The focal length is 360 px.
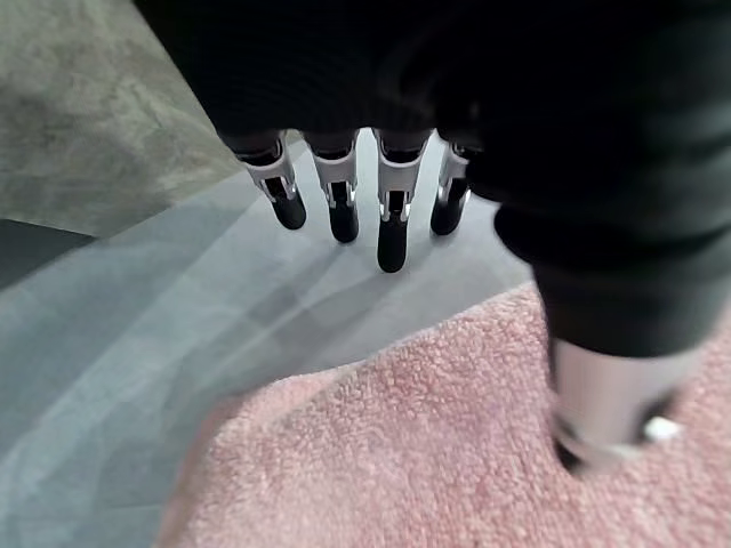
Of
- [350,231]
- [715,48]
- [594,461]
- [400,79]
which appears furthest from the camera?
[350,231]

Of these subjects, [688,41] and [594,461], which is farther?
[594,461]

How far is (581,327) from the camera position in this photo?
76mm

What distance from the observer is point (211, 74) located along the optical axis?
0.258 feet

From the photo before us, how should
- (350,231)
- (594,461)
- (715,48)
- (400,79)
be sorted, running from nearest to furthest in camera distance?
(715,48)
(400,79)
(594,461)
(350,231)

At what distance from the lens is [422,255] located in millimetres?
195

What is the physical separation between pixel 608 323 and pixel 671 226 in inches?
1.03

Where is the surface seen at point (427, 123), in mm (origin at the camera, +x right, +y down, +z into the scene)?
(13, -40, 83)

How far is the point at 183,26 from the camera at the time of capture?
69 mm

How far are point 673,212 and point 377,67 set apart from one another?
0.182 ft

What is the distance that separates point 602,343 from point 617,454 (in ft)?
0.14

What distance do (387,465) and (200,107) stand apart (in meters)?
0.17

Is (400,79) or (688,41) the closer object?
(688,41)

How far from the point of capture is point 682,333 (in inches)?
2.94

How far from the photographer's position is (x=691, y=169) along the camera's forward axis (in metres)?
0.05

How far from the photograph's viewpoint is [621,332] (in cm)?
7.4

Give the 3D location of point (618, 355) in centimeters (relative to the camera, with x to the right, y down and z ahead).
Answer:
(5.4, 1.4, 7.9)

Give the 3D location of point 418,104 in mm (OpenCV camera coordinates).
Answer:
(9, -38, 71)

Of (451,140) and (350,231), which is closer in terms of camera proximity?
(451,140)

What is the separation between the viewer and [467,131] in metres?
0.07

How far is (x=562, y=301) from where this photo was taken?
0.07 metres
